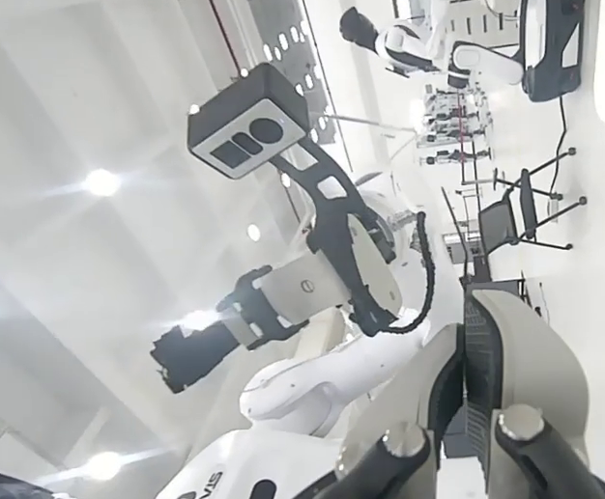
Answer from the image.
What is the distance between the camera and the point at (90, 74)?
Maybe 622.2 centimeters.

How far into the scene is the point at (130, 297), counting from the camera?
It's 605.1 centimeters away.

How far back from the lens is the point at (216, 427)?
About 598.6 centimeters.

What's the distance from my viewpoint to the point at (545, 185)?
340.2 centimeters or so.

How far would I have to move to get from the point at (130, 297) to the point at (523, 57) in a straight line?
I'd say 503.2 centimeters.

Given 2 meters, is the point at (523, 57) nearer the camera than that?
nope

